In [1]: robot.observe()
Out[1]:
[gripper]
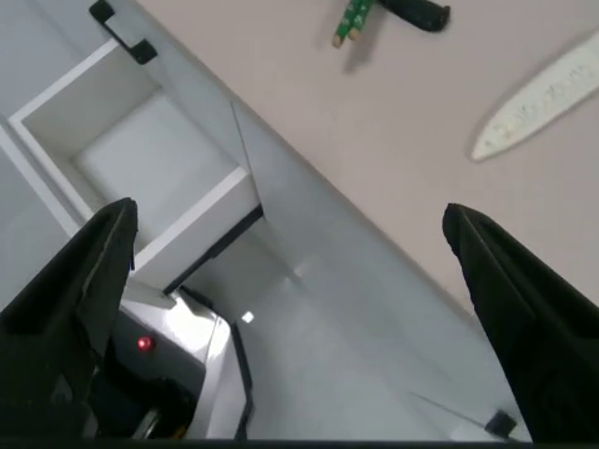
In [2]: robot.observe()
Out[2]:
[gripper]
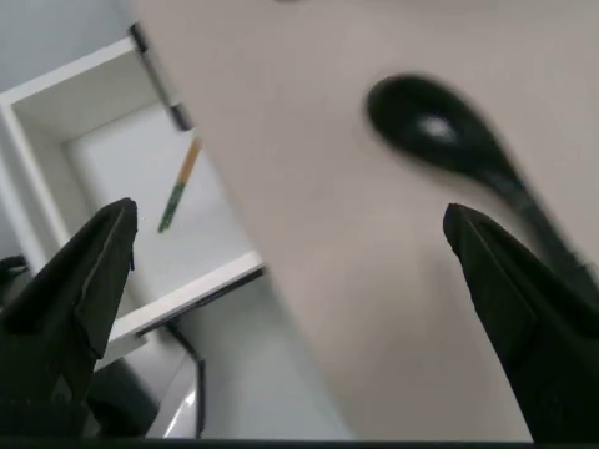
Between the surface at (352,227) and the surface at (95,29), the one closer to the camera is the surface at (352,227).
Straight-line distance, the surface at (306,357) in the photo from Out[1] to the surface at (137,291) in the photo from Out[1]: 527 millimeters.
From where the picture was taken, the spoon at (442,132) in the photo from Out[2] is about 197 millimeters away.
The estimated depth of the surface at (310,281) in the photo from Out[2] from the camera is 200 millimeters.
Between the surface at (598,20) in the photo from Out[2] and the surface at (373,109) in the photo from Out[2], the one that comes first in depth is the surface at (373,109) in the photo from Out[2].
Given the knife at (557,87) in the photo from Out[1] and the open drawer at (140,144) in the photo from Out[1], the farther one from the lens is the open drawer.
